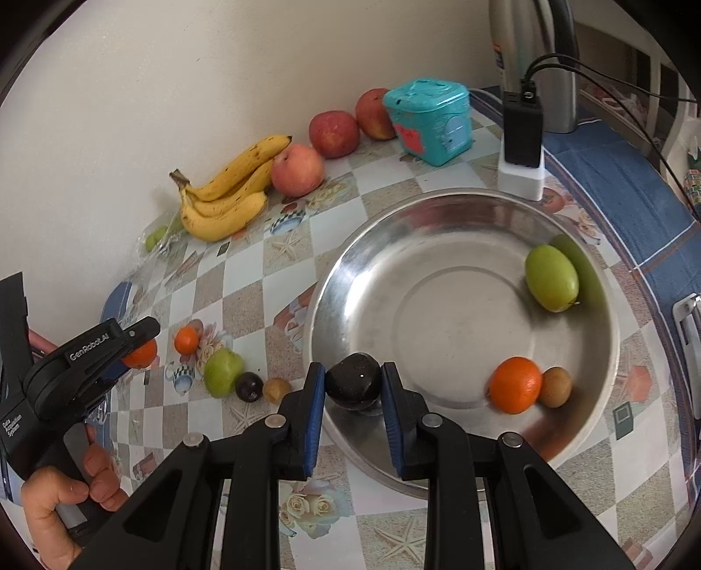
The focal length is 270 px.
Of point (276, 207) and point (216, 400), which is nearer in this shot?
point (216, 400)

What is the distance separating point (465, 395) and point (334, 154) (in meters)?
0.343

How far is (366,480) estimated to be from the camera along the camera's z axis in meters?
0.169

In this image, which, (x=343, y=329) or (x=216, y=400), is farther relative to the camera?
(x=216, y=400)

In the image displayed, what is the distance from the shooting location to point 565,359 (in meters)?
0.145

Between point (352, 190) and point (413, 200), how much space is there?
0.360 feet

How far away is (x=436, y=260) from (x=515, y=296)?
0.075 meters

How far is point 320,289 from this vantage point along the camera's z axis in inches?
8.57

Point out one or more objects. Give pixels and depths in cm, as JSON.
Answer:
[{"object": "green fruit", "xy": [551, 277], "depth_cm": 14.6}, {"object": "dark plum", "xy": [353, 380], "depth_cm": 11.4}, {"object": "kiwi", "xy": [554, 387], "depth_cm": 12.7}, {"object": "steel bowl", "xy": [438, 228], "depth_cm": 22.5}]

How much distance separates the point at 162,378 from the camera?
0.311m

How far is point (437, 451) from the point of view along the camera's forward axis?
0.203 ft

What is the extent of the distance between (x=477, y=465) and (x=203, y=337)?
1.084ft

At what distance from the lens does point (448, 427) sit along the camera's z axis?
71mm

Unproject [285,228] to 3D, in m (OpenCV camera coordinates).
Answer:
(-0.080, -0.091, 0.321)

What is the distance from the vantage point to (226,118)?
0.338 metres

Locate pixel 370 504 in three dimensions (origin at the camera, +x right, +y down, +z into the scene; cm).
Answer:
(1.6, 15.1, 15.8)

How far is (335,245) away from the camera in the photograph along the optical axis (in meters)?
0.277

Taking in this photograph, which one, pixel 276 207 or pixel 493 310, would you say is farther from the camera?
pixel 276 207
